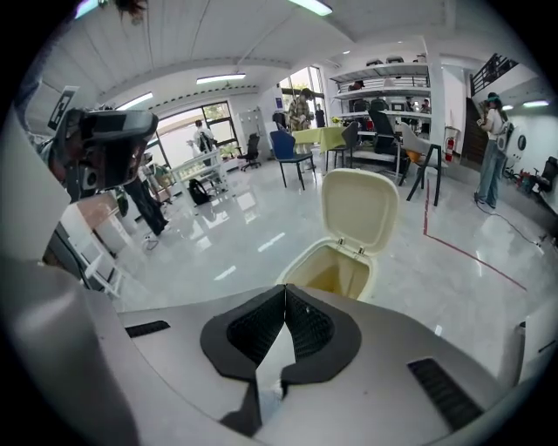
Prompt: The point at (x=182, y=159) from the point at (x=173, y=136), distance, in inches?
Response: Best guess: 33.1 inches.

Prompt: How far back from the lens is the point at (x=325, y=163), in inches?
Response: Roughly 80.3 inches from the viewpoint.

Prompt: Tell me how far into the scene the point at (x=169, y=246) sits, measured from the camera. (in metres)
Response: The point at (x=169, y=246) sits about 1.305 metres away.

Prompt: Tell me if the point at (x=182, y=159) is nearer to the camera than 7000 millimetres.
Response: Yes.

